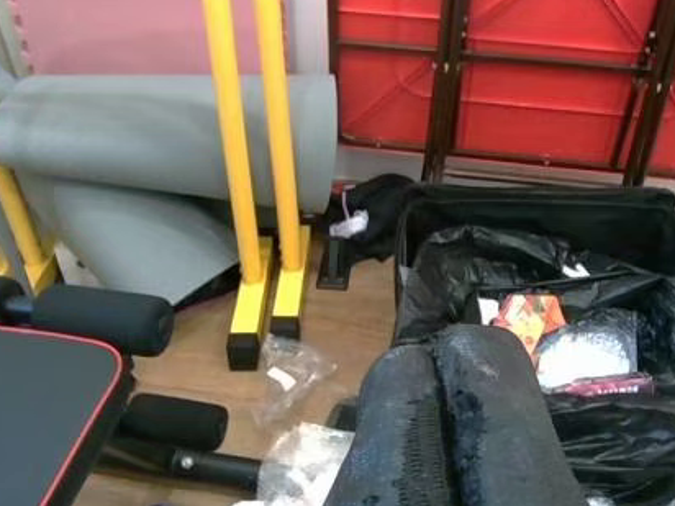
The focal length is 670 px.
The direct distance between the black rubbish bag at (574,336) and the rolled grey mat at (149,131) works out to 0.8 meters.
The nearer to the camera, of the rolled grey mat at (149,131) and the point at (59,470), is the point at (59,470).
The black rubbish bag at (574,336) appears at a camera distance of 1.0 meters.
The range from the camera to the point at (464,92) is 1.3 meters.
